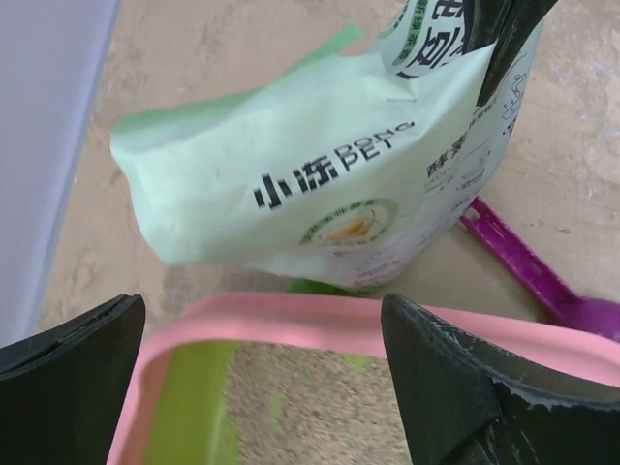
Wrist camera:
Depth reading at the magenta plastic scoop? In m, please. 0.286
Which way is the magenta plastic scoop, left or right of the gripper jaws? right
